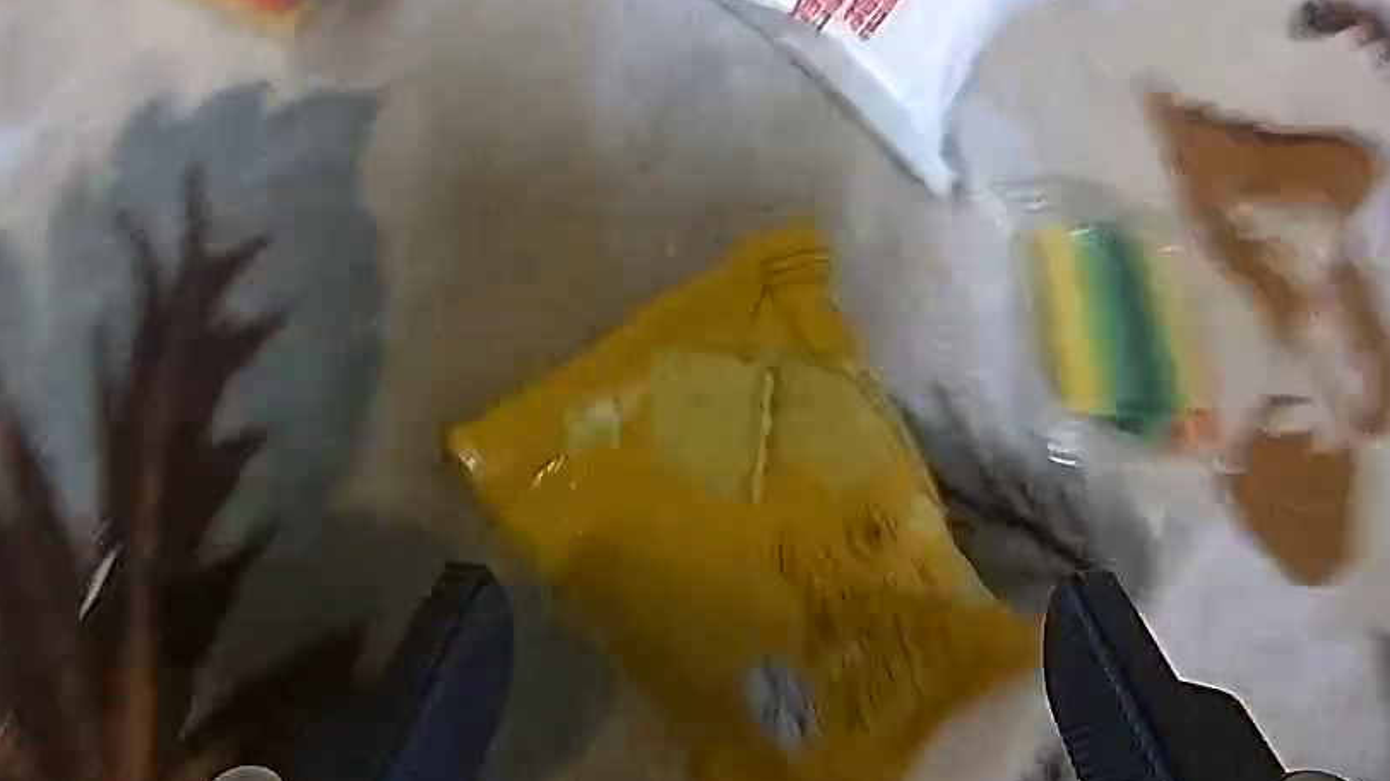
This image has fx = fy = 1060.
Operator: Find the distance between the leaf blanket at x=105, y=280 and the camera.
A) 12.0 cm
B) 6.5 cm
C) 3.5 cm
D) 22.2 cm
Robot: A)
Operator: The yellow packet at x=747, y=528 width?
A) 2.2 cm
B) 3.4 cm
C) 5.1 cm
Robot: C)
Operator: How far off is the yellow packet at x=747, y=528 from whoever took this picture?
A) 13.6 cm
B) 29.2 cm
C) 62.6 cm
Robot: A)
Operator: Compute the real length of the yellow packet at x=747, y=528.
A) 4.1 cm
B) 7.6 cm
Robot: B)
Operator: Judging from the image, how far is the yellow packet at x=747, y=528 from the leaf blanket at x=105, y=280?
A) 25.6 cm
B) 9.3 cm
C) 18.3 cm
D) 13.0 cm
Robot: B)
